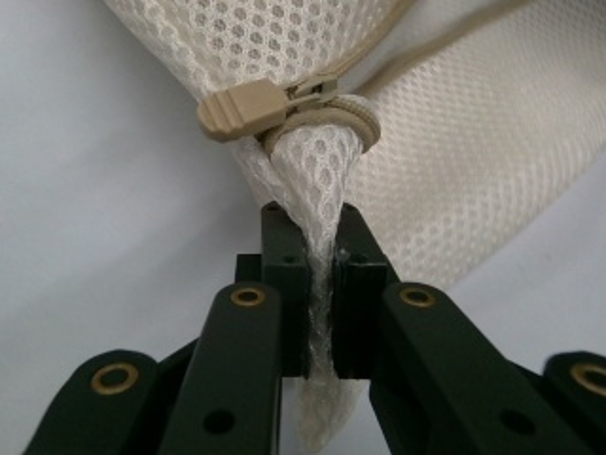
> What's the depth of the spot at pixel 567,116 in this frame? Use cm. Roughly is fine.
About 16 centimeters
> i need the depth for the spot at pixel 144,148
Use cm. Roughly is fine.
About 12 centimeters
> What's the camera's distance to the spot at pixel 584,143? Use cm. Roughly is fine.
About 16 centimeters
> The spot at pixel 6,169: less than 4.8 centimeters from camera? (Y/N)
N
> does the camera sit more than 20 centimeters from the spot at pixel 364,296
(Y/N)
N
